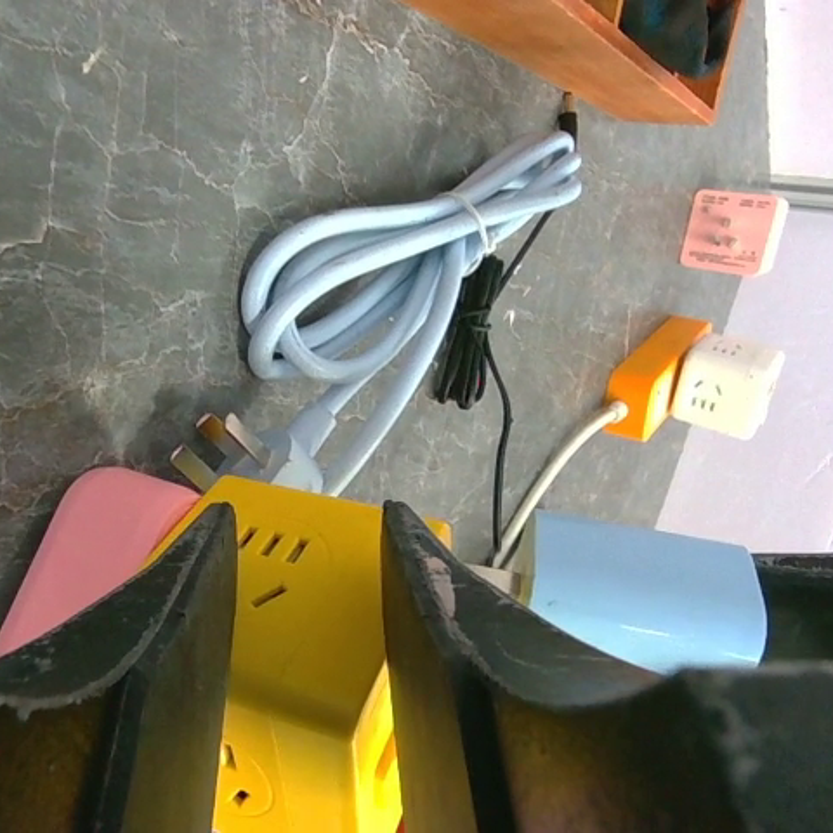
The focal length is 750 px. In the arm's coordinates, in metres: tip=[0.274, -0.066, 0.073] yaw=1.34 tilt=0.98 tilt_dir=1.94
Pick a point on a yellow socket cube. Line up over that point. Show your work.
Yellow socket cube: pixel (306, 608)
Going straight down, the gripper lands at: (98, 429)
Gap right in the image ≈ -0.013 m (as if seen from straight overhead; perspective puts the point's pixel right of the landing spot)
Gap up in the image ≈ -0.010 m
Image right, in the arm's axes = (cos(yaw), sin(yaw)) = (cos(1.34), sin(1.34)) = (0.229, 0.973)
Image up, in the arm's axes = (-sin(yaw), cos(yaw)) = (-0.973, 0.229)
Move = gap right × image right + gap up × image up = -0.013 × (0.229, 0.973) + (-0.010) × (-0.973, 0.229) = (0.007, -0.015) m
Target = tip + move = (0.274, -0.066) + (0.007, -0.015) = (0.281, -0.081) m
Length of the move = √(0.007² + (-0.015)²) = 0.017 m
Lined up already (within 0.02 m)? 0.017 < 0.02, so yes
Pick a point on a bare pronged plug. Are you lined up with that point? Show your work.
Bare pronged plug: pixel (254, 455)
Going straight down, the gripper lands at: (98, 429)
Gap right in the image ≈ 0.034 m
Gap up in the image ≈ -0.015 m
Image right, in the arm's axes = (cos(yaw), sin(yaw)) = (cos(1.34), sin(1.34)) = (0.229, 0.973)
Image up, in the arm's axes = (-sin(yaw), cos(yaw)) = (-0.973, 0.229)
Move = gap right × image right + gap up × image up = 0.034 × (0.229, 0.973) + (-0.015) × (-0.973, 0.229) = (0.022, 0.030) m
Target = tip + move = (0.274, -0.066) + (0.022, 0.030) = (0.296, -0.036) m
Length of the move = √(0.022² + 0.030²) = 0.037 m
Lined up (within 0.02 m)? 0.037 ≥ 0.02, so no
